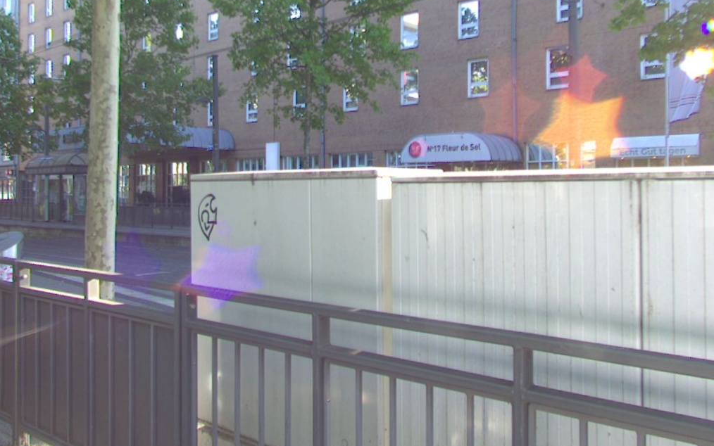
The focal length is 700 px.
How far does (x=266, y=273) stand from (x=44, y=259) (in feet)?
23.9

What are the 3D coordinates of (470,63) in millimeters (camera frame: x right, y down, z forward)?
(5268, -7258, 32759)

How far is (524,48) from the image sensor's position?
3081 cm

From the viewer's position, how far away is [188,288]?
12032mm

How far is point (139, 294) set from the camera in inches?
394

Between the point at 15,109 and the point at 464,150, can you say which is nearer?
the point at 464,150

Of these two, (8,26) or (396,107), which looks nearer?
(396,107)

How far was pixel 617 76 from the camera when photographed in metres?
28.3

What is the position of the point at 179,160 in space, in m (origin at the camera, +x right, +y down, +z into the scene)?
(-12.13, -4.16, 47.22)

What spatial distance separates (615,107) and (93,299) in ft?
79.0

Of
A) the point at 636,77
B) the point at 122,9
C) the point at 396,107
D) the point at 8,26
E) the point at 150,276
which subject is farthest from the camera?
the point at 8,26

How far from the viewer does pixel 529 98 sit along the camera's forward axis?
30.7 meters

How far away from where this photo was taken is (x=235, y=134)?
43360 millimetres

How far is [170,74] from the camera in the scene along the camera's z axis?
30.5 metres

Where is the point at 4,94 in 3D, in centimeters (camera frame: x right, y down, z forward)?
(-1904, -672, 3651)

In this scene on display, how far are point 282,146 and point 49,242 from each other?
57.5 feet

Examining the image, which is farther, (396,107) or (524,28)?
(396,107)

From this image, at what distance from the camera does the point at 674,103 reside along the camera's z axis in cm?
2261

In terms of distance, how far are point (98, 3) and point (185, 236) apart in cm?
190

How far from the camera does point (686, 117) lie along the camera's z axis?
872 inches

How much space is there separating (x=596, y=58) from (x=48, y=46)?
49.4 m

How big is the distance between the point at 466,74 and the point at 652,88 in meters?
8.36

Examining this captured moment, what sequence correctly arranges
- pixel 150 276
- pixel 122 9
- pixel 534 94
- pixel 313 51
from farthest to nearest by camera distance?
pixel 534 94, pixel 313 51, pixel 150 276, pixel 122 9
